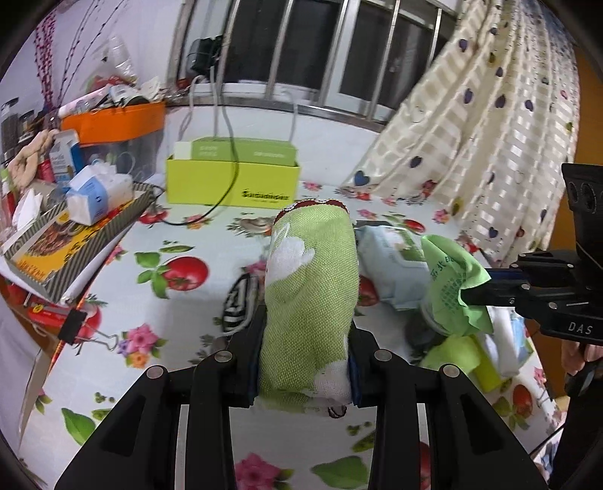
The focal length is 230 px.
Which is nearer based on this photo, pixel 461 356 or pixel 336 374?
pixel 336 374

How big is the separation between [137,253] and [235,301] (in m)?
0.19

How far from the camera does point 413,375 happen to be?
0.07 m

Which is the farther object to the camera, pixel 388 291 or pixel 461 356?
pixel 388 291

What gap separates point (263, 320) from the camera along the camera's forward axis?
97 millimetres

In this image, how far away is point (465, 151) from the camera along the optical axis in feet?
1.70

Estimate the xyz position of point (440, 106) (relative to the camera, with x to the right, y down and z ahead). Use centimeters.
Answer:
(38.2, -39.9, 45.1)

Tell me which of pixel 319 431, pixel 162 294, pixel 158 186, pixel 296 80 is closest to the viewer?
pixel 319 431

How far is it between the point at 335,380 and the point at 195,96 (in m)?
0.68

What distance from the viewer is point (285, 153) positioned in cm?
41.3

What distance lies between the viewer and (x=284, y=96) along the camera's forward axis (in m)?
0.52

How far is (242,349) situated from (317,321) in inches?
1.21

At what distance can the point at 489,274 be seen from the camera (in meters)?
0.12

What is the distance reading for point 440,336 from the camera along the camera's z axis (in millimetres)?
217

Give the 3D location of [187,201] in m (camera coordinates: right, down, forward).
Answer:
(-0.232, -0.107, 0.429)

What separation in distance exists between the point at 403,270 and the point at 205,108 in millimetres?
599

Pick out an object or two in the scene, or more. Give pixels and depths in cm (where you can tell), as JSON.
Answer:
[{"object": "curtain", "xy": [490, 132]}, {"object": "rolled green towel", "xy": [311, 287], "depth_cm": 9.4}]

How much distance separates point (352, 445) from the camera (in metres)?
0.15
